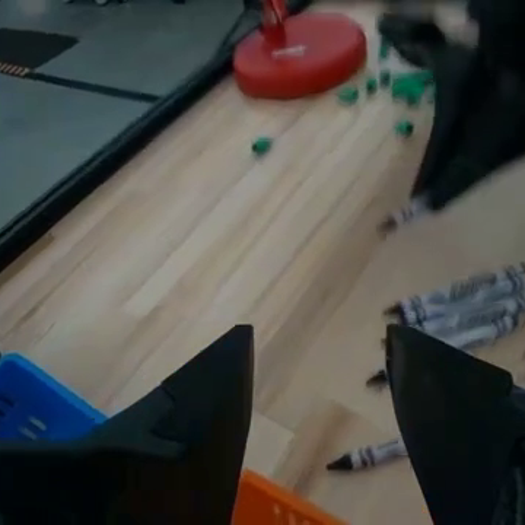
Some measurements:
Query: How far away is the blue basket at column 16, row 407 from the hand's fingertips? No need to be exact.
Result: 23 centimetres
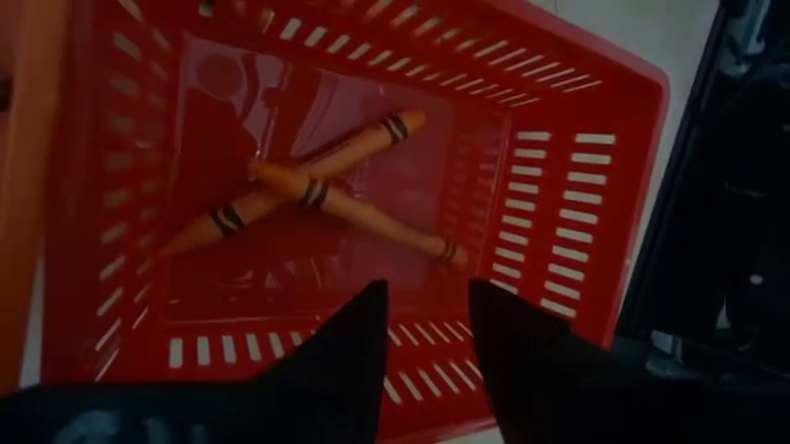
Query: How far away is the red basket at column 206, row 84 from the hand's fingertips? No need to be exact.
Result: 9 centimetres
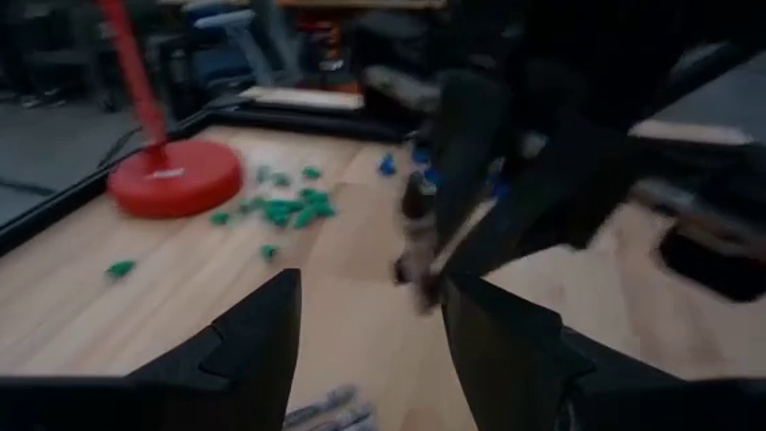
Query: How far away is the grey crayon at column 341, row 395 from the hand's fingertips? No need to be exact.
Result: 19 centimetres
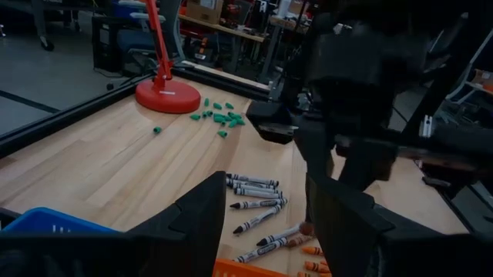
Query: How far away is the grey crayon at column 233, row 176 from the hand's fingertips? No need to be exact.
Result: 30 centimetres
